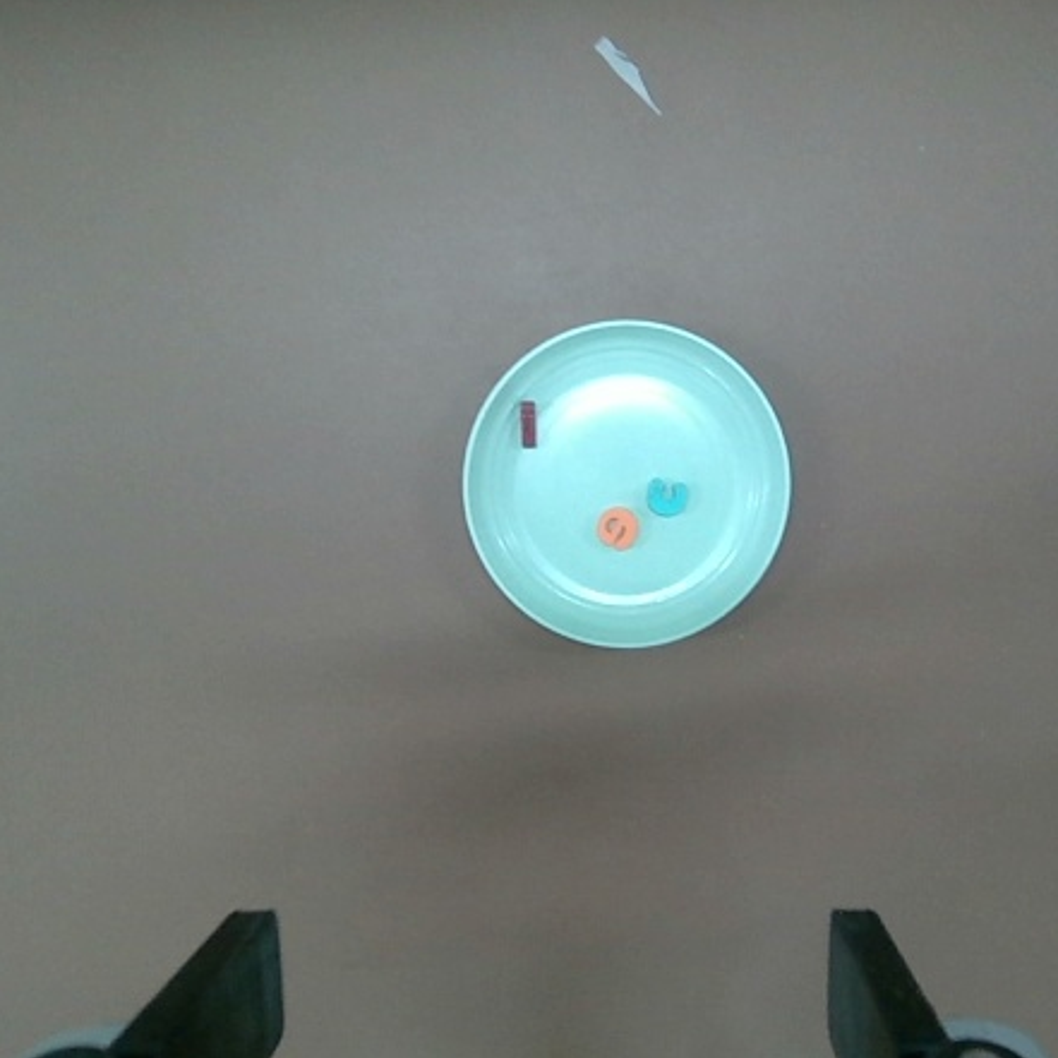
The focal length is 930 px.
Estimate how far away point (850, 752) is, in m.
0.620
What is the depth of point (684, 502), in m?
0.581
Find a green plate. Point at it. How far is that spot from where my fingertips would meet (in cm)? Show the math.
Where the fingertips would meet: at (558, 930), depth ≈ 16.4 cm
Green plate: at (639, 401), depth ≈ 57.1 cm
Ahead = object depth - fingertip depth = 57.1 - 16.4 = 40.7 cm
Right of the fingertips ≈ 2.4 cm
Down from the fingertips ≈ -17.1 cm
Distance = sqrt(ahead^2 + right^2 + down^2) = sqrt(40.7^2 + 2.4^2 + (-17.1)^2) = 44.2 cm
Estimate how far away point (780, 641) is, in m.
0.607
